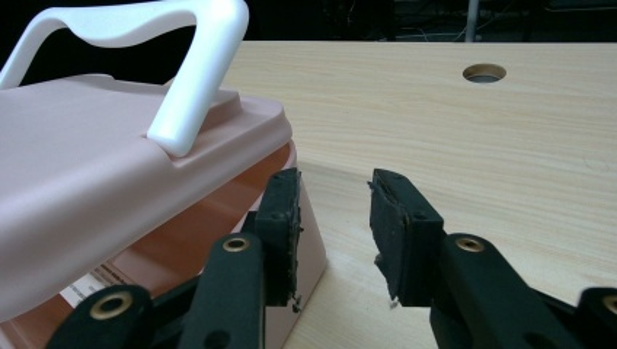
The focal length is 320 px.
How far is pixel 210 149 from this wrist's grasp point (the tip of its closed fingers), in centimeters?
6.8

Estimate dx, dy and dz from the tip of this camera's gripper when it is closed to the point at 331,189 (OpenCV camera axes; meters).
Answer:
(0.015, 0.010, 0.212)

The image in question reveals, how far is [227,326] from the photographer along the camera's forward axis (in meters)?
0.048

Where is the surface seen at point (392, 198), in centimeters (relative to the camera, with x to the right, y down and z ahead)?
(2.3, 0.7, 8.6)

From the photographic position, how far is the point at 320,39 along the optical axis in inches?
64.24

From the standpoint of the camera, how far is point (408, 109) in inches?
15.31

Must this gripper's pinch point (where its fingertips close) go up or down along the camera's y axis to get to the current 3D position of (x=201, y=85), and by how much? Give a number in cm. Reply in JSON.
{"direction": "up", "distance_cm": 4.4}

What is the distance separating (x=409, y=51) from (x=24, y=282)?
0.515 m

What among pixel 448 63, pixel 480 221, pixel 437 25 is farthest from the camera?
pixel 437 25

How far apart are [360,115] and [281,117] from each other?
9.35 inches

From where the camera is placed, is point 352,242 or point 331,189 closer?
point 352,242

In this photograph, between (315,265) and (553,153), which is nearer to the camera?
(315,265)

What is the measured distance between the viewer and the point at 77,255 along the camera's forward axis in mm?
113

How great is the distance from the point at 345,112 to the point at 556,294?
28.4 cm

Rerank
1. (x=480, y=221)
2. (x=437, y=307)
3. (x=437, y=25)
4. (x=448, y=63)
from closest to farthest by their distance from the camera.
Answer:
(x=437, y=307), (x=480, y=221), (x=448, y=63), (x=437, y=25)

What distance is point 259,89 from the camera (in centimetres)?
51.3

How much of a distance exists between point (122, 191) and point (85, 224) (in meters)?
0.017

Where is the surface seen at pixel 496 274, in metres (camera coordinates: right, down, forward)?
(0.036, 0.019, 0.059)

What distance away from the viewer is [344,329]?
0.227 meters

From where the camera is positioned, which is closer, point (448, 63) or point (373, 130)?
point (373, 130)

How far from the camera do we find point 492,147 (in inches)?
12.38

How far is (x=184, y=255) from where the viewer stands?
0.297 meters

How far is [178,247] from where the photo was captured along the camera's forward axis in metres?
0.303

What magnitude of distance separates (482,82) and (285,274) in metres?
0.443

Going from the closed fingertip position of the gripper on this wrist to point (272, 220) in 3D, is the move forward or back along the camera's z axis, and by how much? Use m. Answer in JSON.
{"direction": "back", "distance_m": 0.039}

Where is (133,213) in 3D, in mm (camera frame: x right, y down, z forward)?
(-69, 15, 125)

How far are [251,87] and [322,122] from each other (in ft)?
0.580
